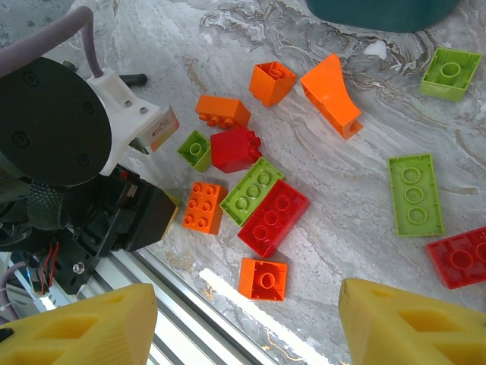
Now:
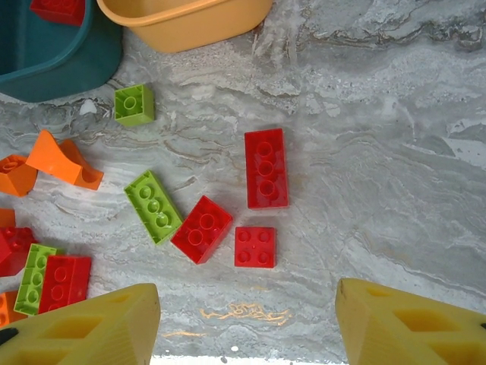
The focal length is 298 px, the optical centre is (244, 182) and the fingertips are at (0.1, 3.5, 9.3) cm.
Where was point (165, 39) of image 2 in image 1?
out of view
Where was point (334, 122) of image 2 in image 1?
out of view
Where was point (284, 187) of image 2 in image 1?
out of view
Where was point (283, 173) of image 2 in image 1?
out of view
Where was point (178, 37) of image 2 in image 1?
out of view
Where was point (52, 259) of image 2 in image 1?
[280, 184]
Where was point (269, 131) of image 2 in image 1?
out of view
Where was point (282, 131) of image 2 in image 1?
out of view
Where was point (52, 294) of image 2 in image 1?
[265, 216]
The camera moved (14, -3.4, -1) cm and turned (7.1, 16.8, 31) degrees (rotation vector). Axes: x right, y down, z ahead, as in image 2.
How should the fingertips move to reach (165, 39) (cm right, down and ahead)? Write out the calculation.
Same point in image 1: out of view, so can't triangulate
Depth ≈ 27.0 cm
Right of the camera ≈ -7.2 cm
Down from the camera ≈ -13.2 cm
From the fingertips = (right, down, depth) − fingertips = (-7.2, -13.2, 27.0) − (0.1, 3.5, 9.3) = (-7.3, -16.7, 17.7) cm
Between the fingers? no
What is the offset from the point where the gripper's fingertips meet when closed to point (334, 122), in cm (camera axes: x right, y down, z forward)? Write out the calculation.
Same point in image 1: out of view, so can't triangulate
Depth ≈ 25.6 cm
Right of the camera = (x − centre x) × depth / focal length = (334 − 244) × 25.6 / 298 = 7.7 cm
Down from the camera = (y − centre y) × depth / focal length = (122 − 182) × 25.6 / 298 = -5.2 cm
From the fingertips = (right, down, depth) − fingertips = (7.7, -5.2, 25.6) − (0.1, 3.5, 9.3) = (7.6, -8.7, 16.3) cm
Between the fingers? no
